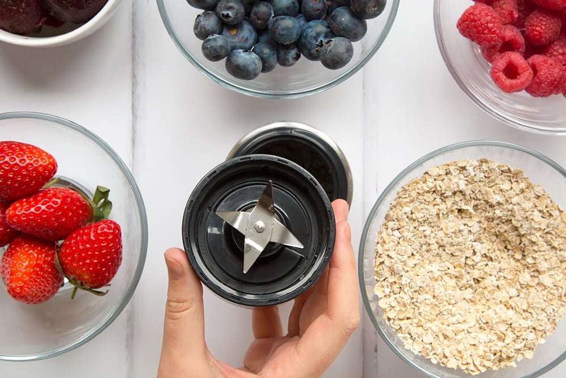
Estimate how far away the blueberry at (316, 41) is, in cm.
59.6
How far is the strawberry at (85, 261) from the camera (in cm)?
59.2
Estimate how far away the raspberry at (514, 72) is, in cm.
60.8
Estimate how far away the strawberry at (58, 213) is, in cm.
59.0
